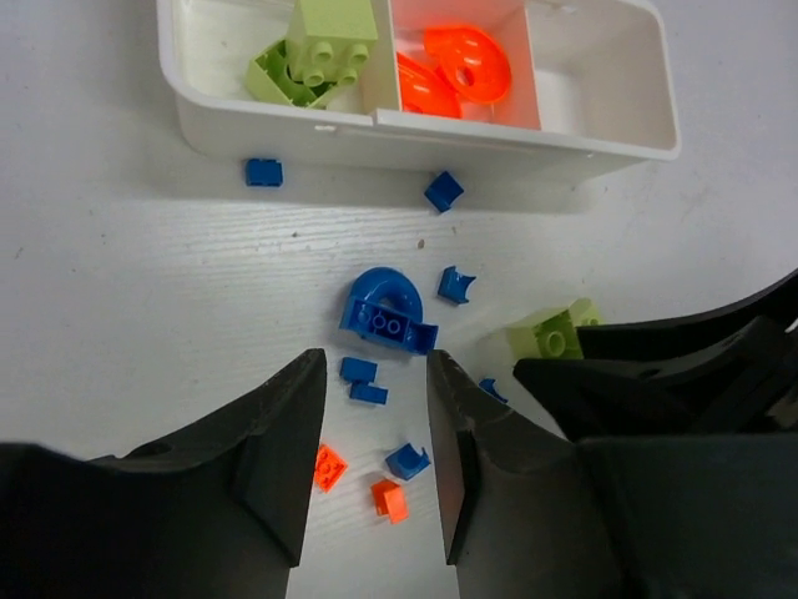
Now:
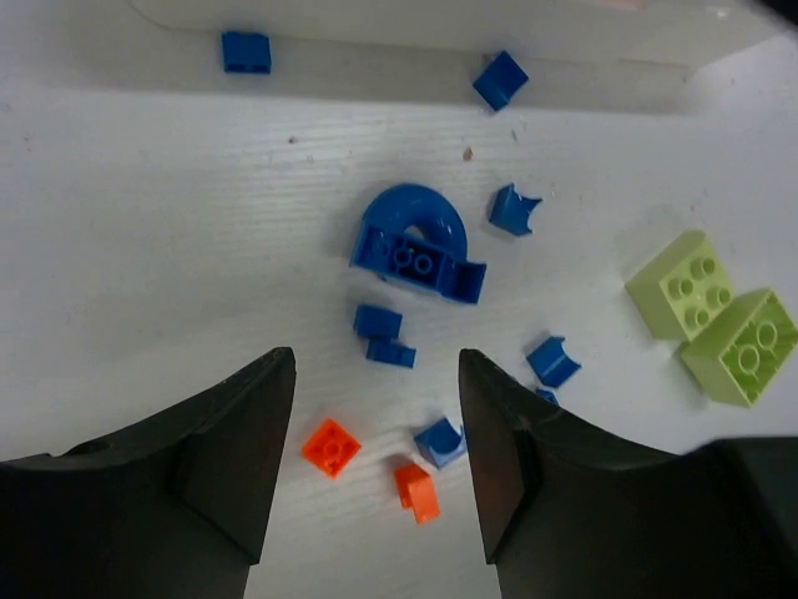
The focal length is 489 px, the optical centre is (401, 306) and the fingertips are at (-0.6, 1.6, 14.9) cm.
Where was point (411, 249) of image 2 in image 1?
[384, 315]
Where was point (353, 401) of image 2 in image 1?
[341, 431]
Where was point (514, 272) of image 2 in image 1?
[457, 332]
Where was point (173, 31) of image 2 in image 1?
[211, 158]
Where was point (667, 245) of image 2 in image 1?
[565, 309]
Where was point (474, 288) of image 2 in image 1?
[430, 344]
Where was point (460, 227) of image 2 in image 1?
[418, 298]
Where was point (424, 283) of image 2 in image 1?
[394, 341]
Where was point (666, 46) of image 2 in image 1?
[558, 170]
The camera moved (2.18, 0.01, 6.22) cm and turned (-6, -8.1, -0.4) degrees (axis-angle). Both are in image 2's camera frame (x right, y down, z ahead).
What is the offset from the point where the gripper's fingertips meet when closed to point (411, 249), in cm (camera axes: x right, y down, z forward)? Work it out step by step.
Match in image 1: (384, 315)
Lens distortion: small
Without the rotation = (384, 315) rotated by (6, 8.1, 0.4) degrees = (454, 264)
Shift in x = 454 - 411 = 43 px
Pixels from centre = 454 - 401 = 53 px
Depth = (focal length * move right - pixels from centre * move ahead) / shift = (489 * 2.18 - 53 * 6.22) / 43 = (1066.02 - 329.66) / 43 = 736.36 / 43 = 17.1 cm
Right of the camera = (x - centre x) * depth / focal length = (411 - 401) * 17.1 / 489 = 0.3 cm
Down from the camera = (y - centre y) * depth / focal length = (249 - 306) * 17.1 / 489 = -2.0 cm
From the fingertips = (right, down, depth) - fingertips = (0.3, -2.0, 17.1) - (-0.6, 1.6, 14.9) = (0.9, -3.6, 2.2) cm
Would the fingertips close on that exact spot? no
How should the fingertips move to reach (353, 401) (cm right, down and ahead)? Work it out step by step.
Match in image 1: (341, 431)
Lens distortion: small
Without the rotation = (341, 431) rotated by (6, 8.1, 0.4) degrees = (410, 377)
Shift in x = 410 - 353 = 57 px
Pixels from centre = 410 - 401 = 9 px
Depth = (focal length * move right - pixels from centre * move ahead) / shift = (489 * 2.18 - 9 * 6.22) / 57 = (1066.02 - 55.98) / 57 = 1010.04 / 57 = 17.7 cm
Right of the camera = (x - centre x) * depth / focal length = (353 - 401) * 17.7 / 489 = -1.7 cm
Down from the camera = (y - centre y) * depth / focal length = (401 - 306) * 17.7 / 489 = 3.4 cm
From the fingertips = (right, down, depth) - fingertips = (-1.7, 3.4, 17.7) - (-0.6, 1.6, 14.9) = (-1.1, 1.8, 2.8) cm
Would the fingertips close on that exact spot? no
